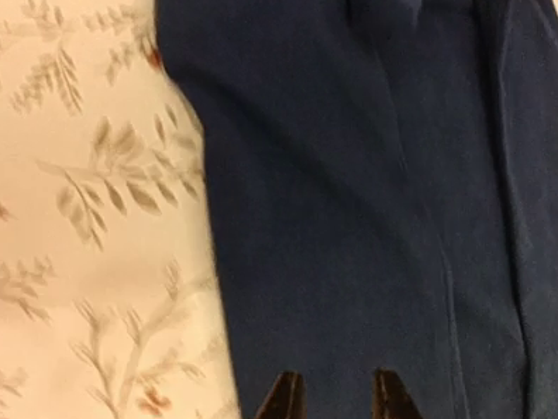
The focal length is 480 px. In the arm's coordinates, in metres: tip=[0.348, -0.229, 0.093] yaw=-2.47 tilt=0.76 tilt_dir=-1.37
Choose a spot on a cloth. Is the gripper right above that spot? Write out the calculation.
Cloth: pixel (364, 47)
Where the gripper would land: (338, 389)
Offset right in the picture ≈ 0.048 m
Offset up in the picture ≈ 0.118 m
Picture right, in the arm's axes = (cos(yaw), sin(yaw)) = (cos(-2.47), sin(-2.47)) = (-0.783, -0.622)
Picture up, in the arm's axes = (-sin(yaw), cos(yaw)) = (0.622, -0.783)
Move = offset right · picture right + offset up · picture up = 0.048 · (-0.783, -0.622) + 0.118 · (0.622, -0.783) = (0.036, -0.122) m
New position = tip + move = (0.348, -0.229) + (0.036, -0.122) = (0.384, -0.351) m
Distance to move = √(0.036² + (-0.122)²) = 0.127 m
Lined up (within 0.02 m)? 0.127 ≥ 0.02, so no
